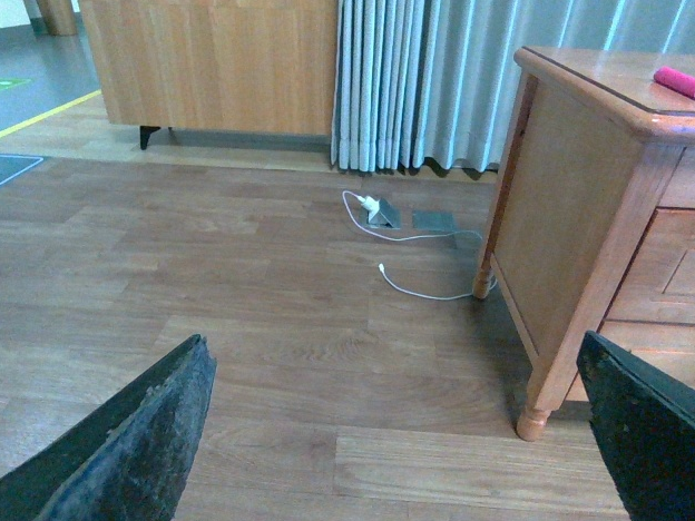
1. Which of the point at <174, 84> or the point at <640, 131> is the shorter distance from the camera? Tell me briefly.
Pretty sure it's the point at <640, 131>.
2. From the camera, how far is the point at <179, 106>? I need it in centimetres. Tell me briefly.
Depth: 161.6 cm.
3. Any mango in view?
no
